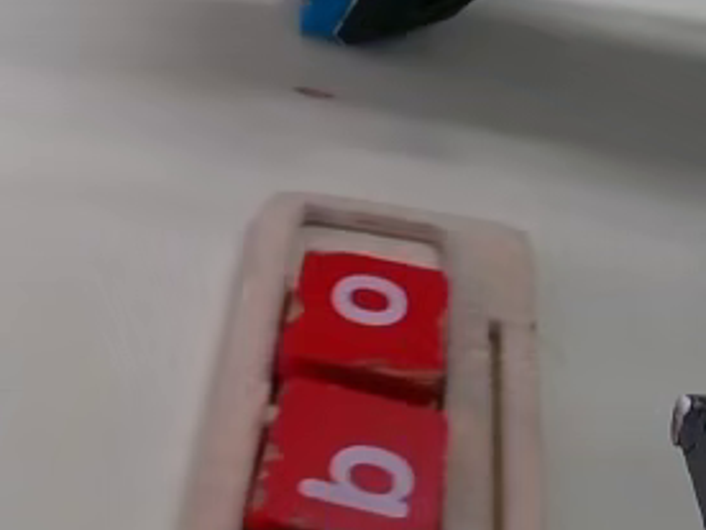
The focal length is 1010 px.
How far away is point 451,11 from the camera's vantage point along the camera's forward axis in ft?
0.927

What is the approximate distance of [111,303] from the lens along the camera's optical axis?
0.662 ft

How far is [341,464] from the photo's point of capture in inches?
6.70

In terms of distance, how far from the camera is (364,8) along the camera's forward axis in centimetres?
27.9

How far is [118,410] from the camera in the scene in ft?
0.599

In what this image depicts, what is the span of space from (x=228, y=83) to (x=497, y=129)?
0.070 meters

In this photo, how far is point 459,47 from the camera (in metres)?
0.294

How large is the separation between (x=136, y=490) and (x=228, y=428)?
2.0cm

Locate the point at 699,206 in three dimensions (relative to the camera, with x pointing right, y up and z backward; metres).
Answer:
(0.085, 0.014, -0.260)

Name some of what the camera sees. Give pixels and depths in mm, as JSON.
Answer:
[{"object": "long pale-wood tray", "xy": [500, 505], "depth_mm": 178}]

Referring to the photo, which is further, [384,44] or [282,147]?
[384,44]

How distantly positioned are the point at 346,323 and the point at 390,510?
4.1cm

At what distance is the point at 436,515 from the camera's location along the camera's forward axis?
0.166 meters

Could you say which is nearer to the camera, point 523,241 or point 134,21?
point 523,241

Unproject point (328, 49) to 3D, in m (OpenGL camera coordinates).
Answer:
(-0.007, 0.058, -0.283)

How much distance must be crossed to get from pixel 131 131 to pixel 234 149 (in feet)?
0.082

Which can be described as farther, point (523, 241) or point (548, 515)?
point (523, 241)

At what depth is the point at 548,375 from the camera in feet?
0.684
